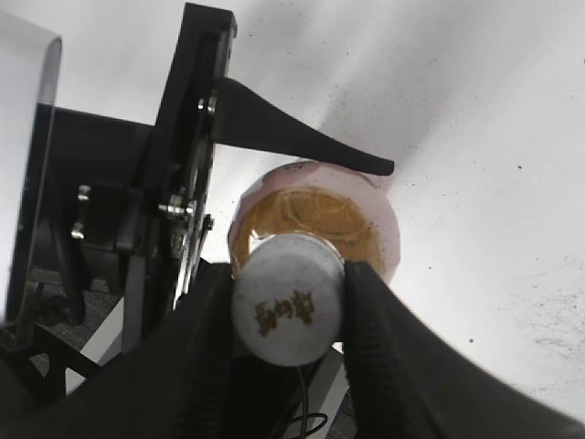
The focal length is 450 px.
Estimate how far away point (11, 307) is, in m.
0.096
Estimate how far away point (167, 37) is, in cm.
31.9
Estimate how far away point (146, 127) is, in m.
0.155
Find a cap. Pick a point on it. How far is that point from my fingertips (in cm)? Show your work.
Where the fingertips would meet: pixel (290, 296), depth: about 12.1 cm
Cap: pixel (287, 310), depth: about 10.6 cm
Ahead = object depth - fingertip depth = 10.6 - 12.1 = -1.5 cm
Right of the fingertips: about -0.1 cm
Down from the fingertips: about 0.0 cm
Straight-line distance = sqrt(ahead^2 + right^2 + down^2) = sqrt((-1.5)^2 + (-0.1)^2 + 0.0^2) = 1.5 cm
